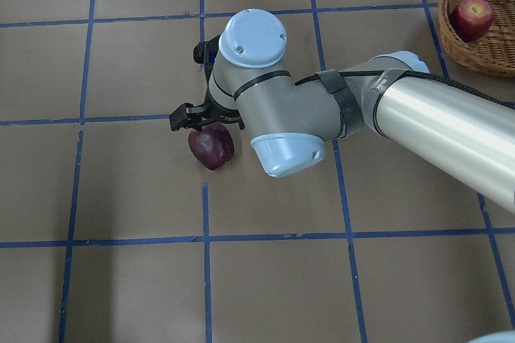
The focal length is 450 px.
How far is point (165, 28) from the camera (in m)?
0.98
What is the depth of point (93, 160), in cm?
86.1
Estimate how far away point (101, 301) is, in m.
0.75
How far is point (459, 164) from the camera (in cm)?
38.6
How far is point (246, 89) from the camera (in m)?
0.53
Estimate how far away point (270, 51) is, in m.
0.51
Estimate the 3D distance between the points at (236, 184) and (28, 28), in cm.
57.1
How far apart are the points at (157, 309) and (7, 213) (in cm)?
32.7
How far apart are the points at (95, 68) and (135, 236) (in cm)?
36.6
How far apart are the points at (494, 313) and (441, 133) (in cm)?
49.7
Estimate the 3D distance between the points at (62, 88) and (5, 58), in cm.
15.5
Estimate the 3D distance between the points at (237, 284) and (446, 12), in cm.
65.1
